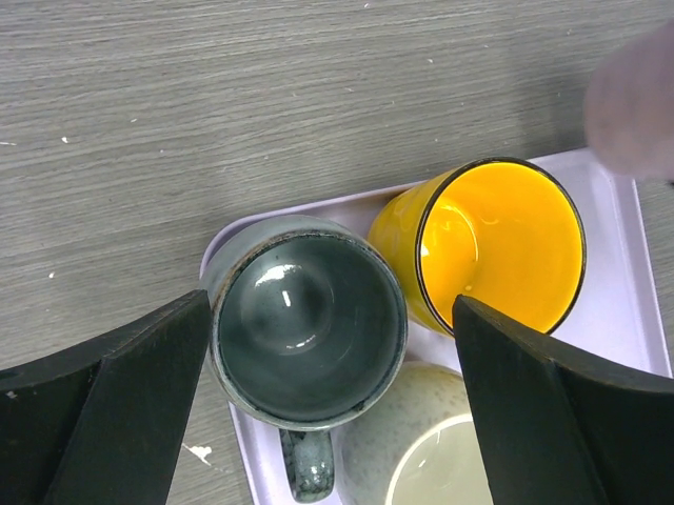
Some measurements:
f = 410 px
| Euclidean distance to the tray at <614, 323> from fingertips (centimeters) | 26.2 |
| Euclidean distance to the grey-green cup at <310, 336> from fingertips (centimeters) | 9.6 |
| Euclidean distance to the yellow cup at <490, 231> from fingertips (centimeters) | 13.9 |
